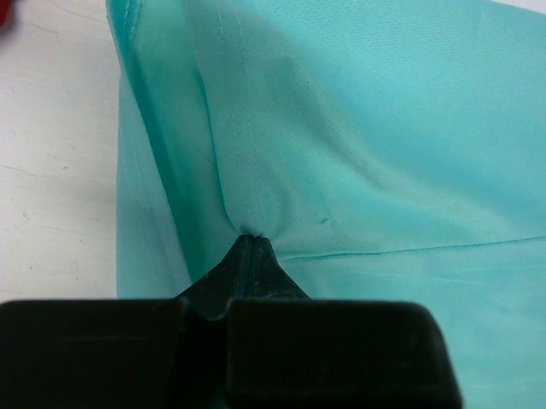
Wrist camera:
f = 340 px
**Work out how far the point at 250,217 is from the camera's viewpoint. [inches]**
approx. 6.0 inches

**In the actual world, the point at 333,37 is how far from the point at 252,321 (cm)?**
approx. 12.2 centimeters

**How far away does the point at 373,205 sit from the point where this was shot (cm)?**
approx. 15.4 centimeters

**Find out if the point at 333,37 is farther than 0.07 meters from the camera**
yes

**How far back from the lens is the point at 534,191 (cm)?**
approx. 15.9 centimeters

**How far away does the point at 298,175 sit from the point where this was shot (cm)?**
approx. 14.6 centimeters

